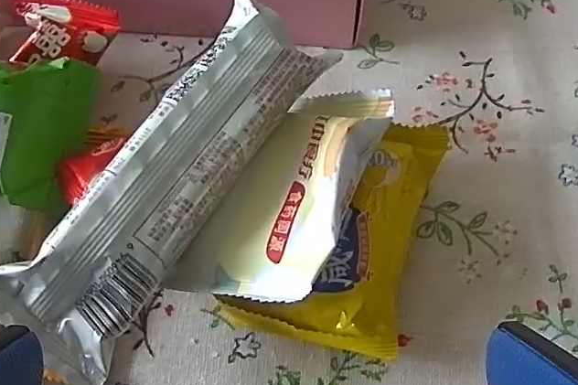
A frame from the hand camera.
Roughly where is the pale yellow pack relative to the camera, in inches? Use x right, y down, z forward for the axes and give x, y, z. -> (0.5, 0.4, 8.0)
Report x, y, z in inches for the silver bar, relative to the camera, with axes x right, y down, z forward. -> (-1.2, 0.3, 7.7)
